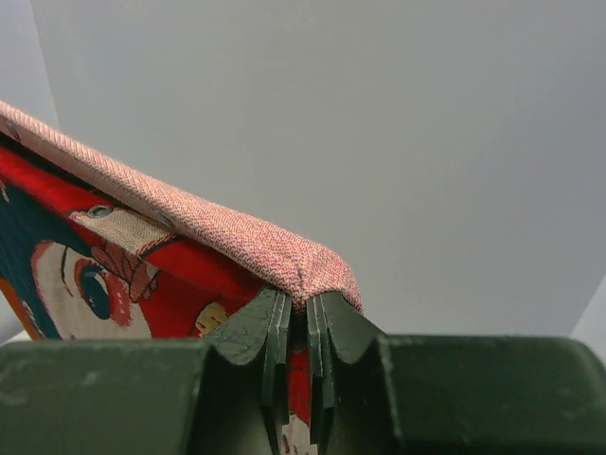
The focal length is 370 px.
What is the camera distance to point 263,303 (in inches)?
4.08

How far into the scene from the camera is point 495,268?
63.8cm

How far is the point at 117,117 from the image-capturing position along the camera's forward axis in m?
0.783

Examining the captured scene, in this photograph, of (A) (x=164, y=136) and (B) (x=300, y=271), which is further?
(A) (x=164, y=136)

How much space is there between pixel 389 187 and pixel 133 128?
547 mm

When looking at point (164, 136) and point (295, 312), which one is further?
point (164, 136)

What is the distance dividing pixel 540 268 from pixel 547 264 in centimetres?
1.3

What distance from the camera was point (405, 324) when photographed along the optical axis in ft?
2.516

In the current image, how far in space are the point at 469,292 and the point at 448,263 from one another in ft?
0.226

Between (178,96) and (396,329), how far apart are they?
636 mm

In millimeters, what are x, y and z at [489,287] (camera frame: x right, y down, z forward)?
(327, 102, 658)

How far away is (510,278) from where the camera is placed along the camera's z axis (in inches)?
24.98

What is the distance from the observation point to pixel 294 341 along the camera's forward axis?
11.2cm

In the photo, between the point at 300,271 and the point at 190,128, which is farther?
the point at 190,128

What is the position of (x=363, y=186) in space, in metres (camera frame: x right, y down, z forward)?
(0.104, -0.076, 0.657)

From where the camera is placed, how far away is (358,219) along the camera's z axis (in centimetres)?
69.2

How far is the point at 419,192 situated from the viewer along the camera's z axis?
0.625 meters
